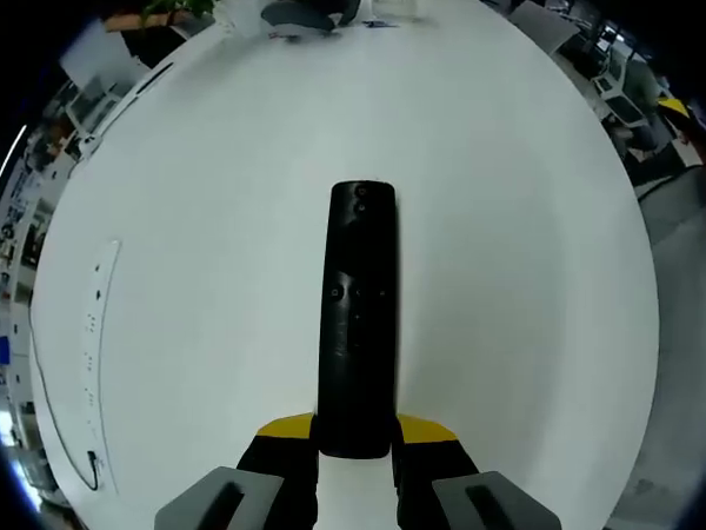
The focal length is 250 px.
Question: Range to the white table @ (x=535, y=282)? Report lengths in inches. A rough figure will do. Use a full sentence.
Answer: Measured from the camera, the white table @ (x=535, y=282) is 5 in away.

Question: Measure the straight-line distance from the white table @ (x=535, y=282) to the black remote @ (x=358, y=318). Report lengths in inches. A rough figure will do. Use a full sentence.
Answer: The white table @ (x=535, y=282) and the black remote @ (x=358, y=318) are 5 in apart.

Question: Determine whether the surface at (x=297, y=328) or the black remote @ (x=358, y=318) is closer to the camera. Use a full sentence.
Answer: From the camera's viewpoint, the closer of the surface at (x=297, y=328) and the black remote @ (x=358, y=318) is the black remote @ (x=358, y=318).

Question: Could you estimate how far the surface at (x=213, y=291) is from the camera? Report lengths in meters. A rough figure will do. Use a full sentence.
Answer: The surface at (x=213, y=291) is at a depth of 0.14 m.

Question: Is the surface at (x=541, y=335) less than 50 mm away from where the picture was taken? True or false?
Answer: false

